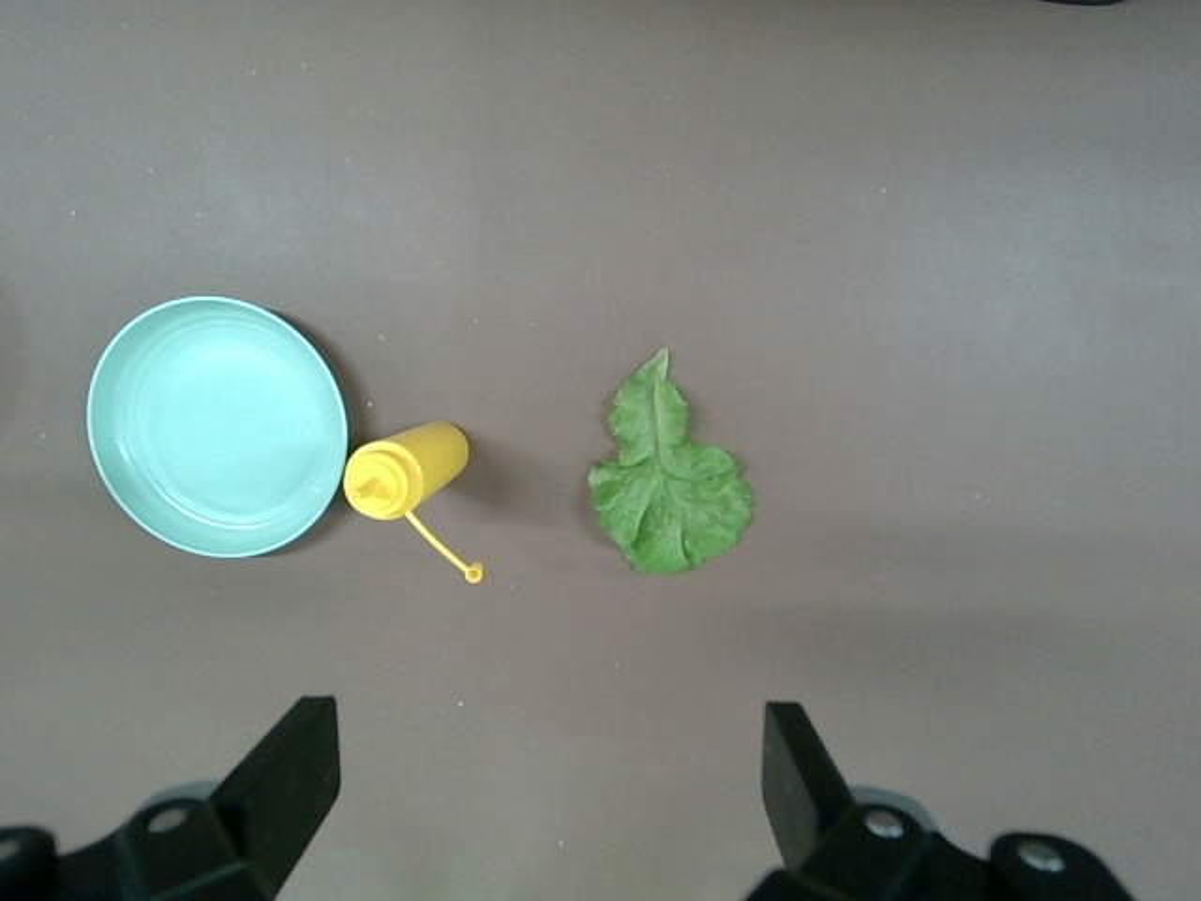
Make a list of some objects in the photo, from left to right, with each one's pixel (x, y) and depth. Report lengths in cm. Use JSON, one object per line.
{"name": "turquoise plate", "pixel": [212, 423], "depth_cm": 56.4}
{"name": "yellow squeeze bottle", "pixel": [383, 479], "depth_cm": 41.6}
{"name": "green leaf", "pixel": [672, 503], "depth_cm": 56.1}

